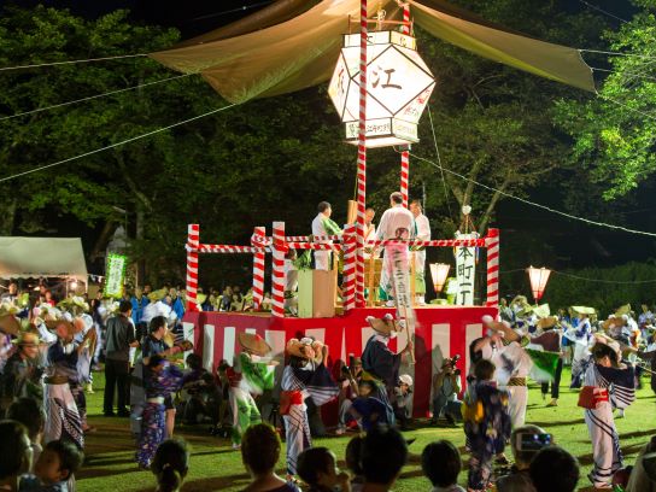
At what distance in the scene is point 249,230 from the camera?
3361 centimetres

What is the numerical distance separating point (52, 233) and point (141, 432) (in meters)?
34.0

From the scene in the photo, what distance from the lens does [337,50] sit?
15.7 metres

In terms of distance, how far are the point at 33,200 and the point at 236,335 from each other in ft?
69.7

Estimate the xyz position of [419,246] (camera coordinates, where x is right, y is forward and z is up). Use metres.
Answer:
(1.53, 14.76, -0.01)

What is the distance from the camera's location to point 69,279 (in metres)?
30.0

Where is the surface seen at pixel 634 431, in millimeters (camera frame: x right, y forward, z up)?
(4464, 12753, -2692)

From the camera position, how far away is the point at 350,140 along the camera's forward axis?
14.1 meters

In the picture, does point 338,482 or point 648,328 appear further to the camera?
point 648,328

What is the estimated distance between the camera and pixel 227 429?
12.4m

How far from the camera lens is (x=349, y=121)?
14262mm

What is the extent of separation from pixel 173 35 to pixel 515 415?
25.4 m

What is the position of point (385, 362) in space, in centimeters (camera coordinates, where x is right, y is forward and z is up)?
(80, 1222, -162)

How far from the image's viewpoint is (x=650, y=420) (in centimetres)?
1384

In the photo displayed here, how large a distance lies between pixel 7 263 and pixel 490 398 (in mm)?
22717

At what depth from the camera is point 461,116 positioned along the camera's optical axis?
91.4 ft

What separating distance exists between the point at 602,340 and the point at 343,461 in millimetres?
3868

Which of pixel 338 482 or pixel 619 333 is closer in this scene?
pixel 338 482

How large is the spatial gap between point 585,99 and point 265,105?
11413 mm

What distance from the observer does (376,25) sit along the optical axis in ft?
49.9

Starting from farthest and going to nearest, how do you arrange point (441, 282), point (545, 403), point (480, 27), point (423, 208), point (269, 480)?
point (423, 208) > point (441, 282) > point (545, 403) > point (480, 27) > point (269, 480)

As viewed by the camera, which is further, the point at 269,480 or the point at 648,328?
the point at 648,328

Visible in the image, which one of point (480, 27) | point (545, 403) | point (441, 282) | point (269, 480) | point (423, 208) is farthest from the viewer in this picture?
point (423, 208)
